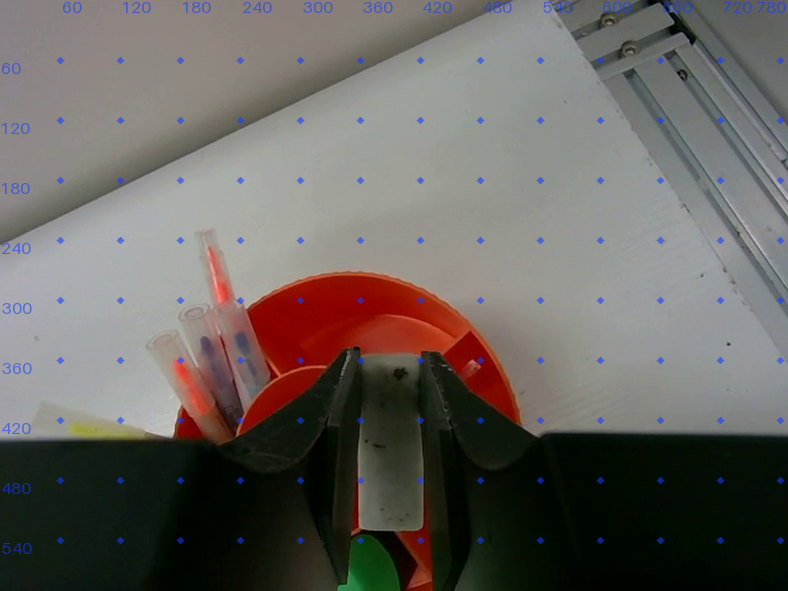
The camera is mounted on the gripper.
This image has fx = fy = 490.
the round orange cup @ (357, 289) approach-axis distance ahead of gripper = 0.08 m.
